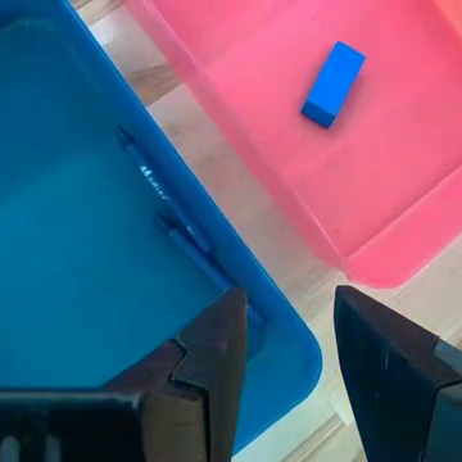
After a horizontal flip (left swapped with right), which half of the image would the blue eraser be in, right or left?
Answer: left
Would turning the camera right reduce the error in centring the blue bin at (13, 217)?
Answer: no
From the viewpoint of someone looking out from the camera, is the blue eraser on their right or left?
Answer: right
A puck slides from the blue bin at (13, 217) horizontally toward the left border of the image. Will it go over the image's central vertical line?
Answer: no
